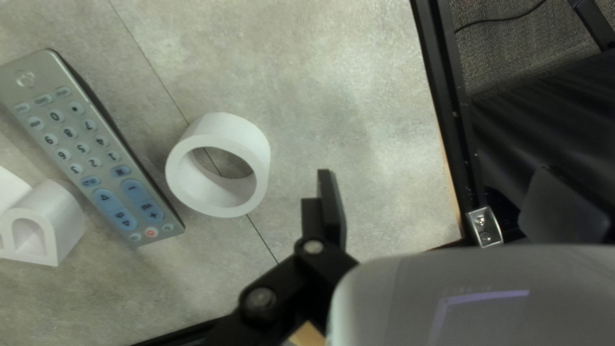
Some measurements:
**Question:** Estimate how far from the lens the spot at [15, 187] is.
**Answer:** Approximately 26.0 cm.

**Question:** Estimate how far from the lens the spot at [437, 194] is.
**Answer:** Approximately 28.5 cm.

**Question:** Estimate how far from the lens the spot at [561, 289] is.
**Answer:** Approximately 7.5 cm.

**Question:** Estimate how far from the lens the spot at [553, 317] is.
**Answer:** Approximately 6.9 cm.

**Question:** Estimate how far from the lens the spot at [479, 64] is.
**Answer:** Approximately 107.6 cm.

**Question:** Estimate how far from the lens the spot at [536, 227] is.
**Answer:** Approximately 14.6 cm.

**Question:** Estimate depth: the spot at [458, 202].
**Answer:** Approximately 29.1 cm.

